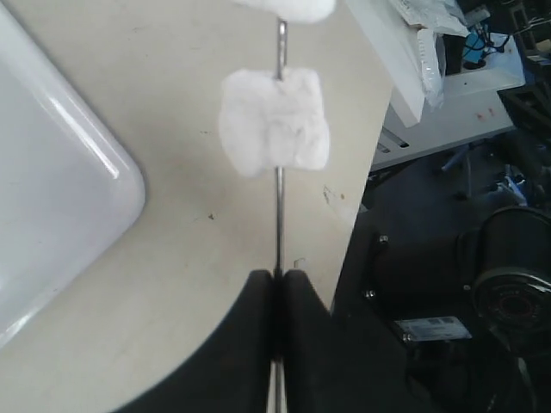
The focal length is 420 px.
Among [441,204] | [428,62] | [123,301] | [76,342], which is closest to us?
[76,342]

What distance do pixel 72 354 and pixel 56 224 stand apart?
7.1 centimetres

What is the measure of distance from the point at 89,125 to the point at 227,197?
0.122 metres

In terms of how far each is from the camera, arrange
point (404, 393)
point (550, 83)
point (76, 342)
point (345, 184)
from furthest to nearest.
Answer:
point (550, 83), point (345, 184), point (76, 342), point (404, 393)

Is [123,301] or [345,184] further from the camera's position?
[345,184]

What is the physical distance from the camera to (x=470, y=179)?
12.453 feet

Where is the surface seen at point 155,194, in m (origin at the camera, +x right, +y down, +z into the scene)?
(-0.083, 0.005, 0.298)

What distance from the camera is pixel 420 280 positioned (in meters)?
0.389

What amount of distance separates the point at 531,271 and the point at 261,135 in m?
0.308

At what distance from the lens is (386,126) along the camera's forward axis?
1673 mm

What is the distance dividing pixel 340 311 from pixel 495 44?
150.8 centimetres

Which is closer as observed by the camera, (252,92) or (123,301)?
(252,92)

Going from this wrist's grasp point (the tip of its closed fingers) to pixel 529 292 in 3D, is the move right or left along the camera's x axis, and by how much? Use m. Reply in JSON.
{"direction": "right", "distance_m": 0.192}

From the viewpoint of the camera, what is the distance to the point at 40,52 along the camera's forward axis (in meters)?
0.264

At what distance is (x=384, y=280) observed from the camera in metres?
0.412

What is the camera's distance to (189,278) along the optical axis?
0.298 metres

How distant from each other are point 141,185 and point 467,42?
5.155ft

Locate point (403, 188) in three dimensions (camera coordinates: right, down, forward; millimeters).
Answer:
(851, 3, 2797)

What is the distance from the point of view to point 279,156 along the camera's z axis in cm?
10.8

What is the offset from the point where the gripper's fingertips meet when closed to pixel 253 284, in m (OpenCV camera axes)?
(-0.007, -0.008, -0.016)

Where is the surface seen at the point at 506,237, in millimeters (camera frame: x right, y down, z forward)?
(193, 41, 355)

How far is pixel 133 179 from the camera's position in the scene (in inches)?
10.94

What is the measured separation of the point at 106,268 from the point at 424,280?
273 mm

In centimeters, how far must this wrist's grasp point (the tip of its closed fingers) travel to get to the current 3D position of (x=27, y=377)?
16.4

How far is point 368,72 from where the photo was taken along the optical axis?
2.190ft

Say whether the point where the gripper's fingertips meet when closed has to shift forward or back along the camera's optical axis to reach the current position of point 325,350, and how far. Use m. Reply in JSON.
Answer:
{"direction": "back", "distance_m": 0.042}

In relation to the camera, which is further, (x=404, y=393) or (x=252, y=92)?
(x=252, y=92)
